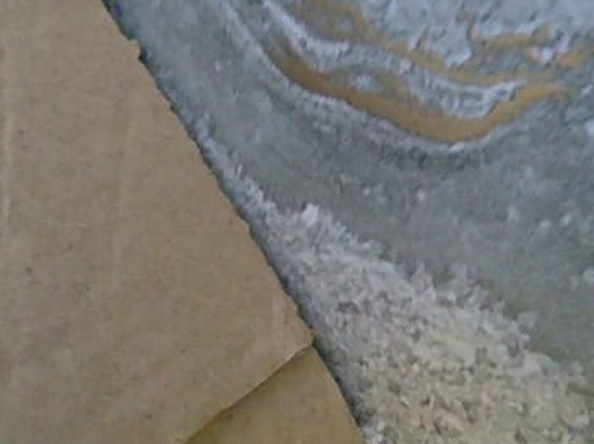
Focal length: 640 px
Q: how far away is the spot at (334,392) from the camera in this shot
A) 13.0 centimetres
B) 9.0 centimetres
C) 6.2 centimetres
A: B
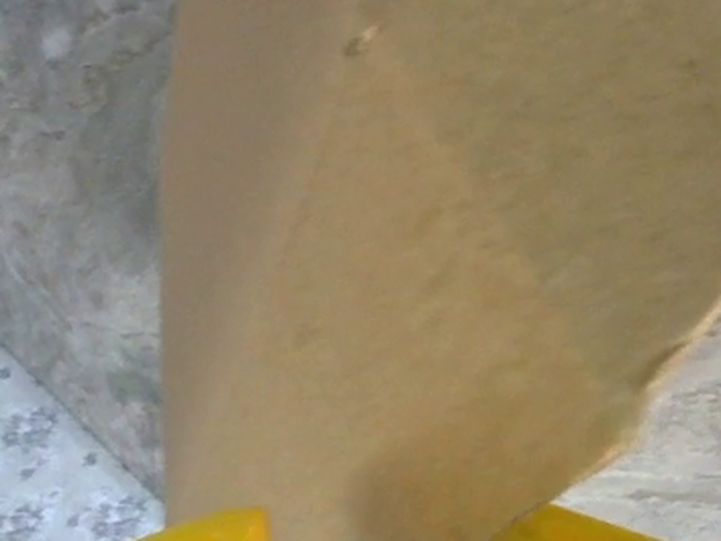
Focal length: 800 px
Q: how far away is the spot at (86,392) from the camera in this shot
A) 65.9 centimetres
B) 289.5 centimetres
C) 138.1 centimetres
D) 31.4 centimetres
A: A
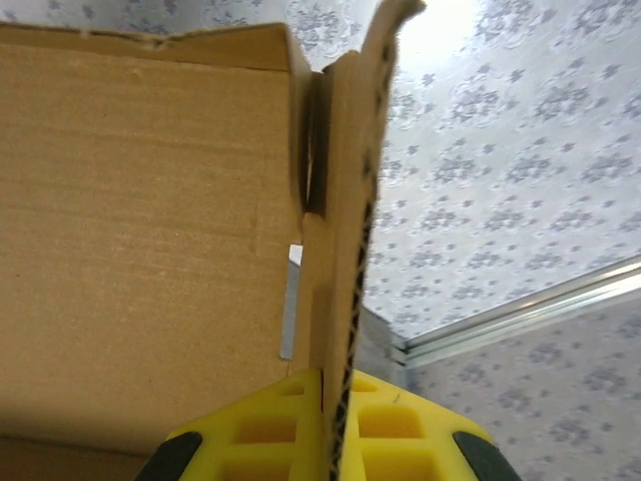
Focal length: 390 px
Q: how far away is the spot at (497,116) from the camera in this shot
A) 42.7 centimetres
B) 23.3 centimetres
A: A
